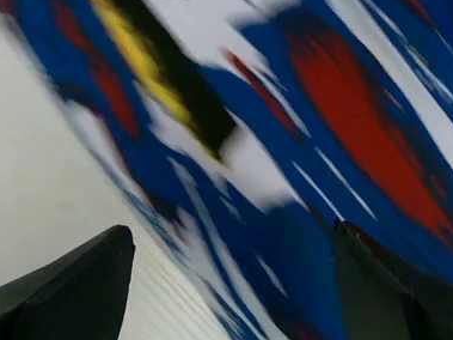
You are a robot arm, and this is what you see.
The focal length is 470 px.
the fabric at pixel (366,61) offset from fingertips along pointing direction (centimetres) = 9.3
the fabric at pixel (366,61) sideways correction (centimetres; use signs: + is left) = -5.9
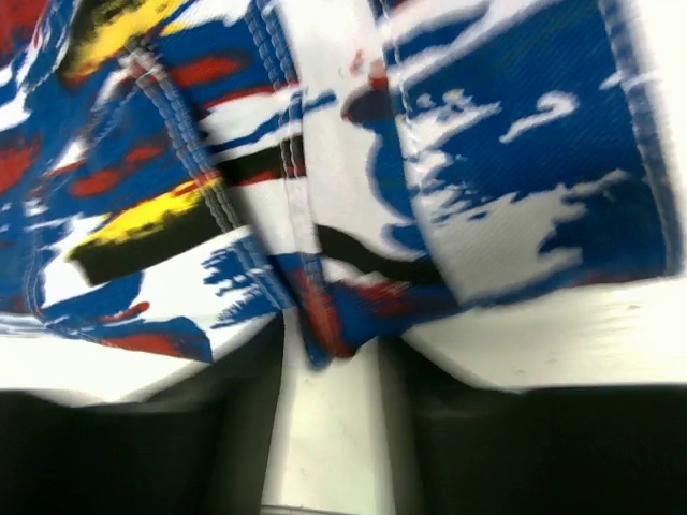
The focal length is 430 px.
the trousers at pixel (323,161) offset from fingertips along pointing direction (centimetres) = 2.6
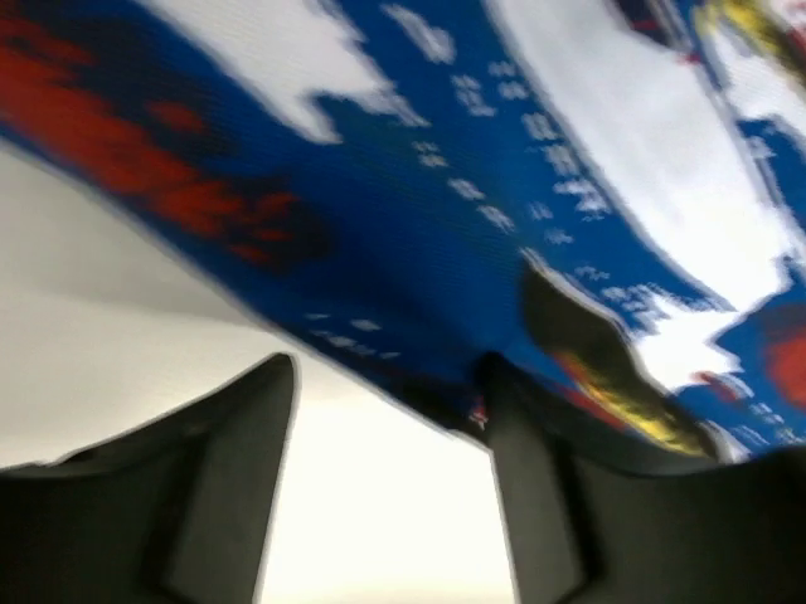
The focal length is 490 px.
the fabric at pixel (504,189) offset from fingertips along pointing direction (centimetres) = 1.9
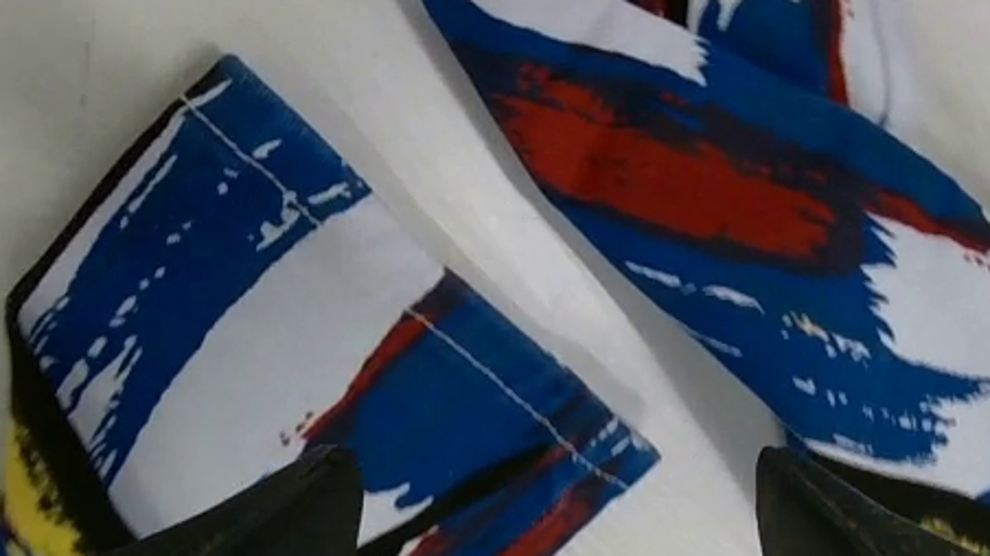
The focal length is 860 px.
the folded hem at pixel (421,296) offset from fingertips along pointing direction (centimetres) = 6.1
